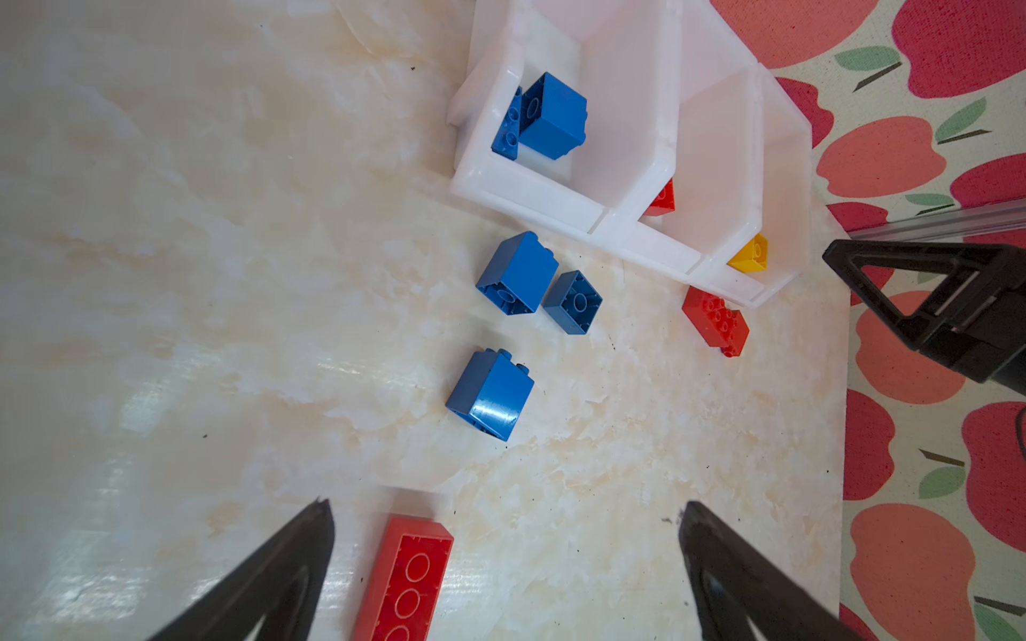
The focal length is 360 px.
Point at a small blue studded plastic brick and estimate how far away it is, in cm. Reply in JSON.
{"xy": [572, 303], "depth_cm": 25.6}
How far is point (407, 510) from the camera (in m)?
0.206
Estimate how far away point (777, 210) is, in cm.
37.0
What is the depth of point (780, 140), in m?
0.373
